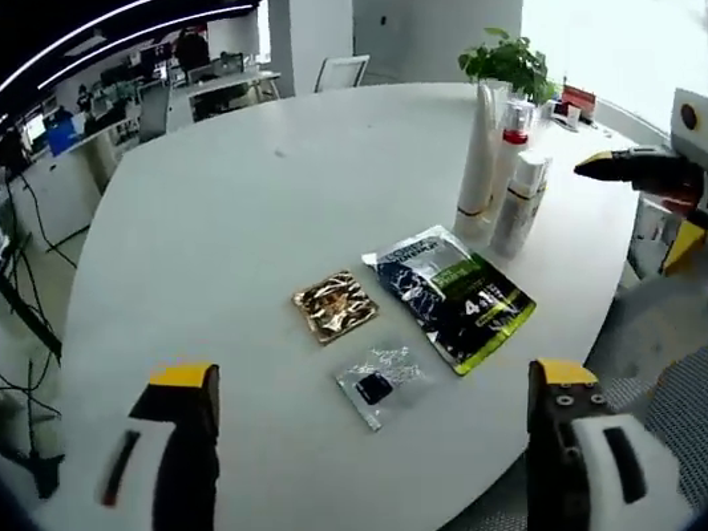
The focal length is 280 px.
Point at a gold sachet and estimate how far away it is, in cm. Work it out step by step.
Location: (336, 304)
Edge pixels: (306, 321), (363, 289)
Apparent span = sqrt((363 - 306)**2 + (321 - 289)**2) = 65 px
Physical span ~ 6.3 cm
Depth = focal length * physical span / apparent span = 280 * 6.3 / 65 = 27.1 cm
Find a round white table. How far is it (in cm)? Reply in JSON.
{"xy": [238, 187], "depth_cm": 43.6}
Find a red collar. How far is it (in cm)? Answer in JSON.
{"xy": [513, 134], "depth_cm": 27.2}
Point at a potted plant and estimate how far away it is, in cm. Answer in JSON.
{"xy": [509, 61], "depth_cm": 74.1}
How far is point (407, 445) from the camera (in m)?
0.158
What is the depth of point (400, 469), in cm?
14.3
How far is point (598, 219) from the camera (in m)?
0.367
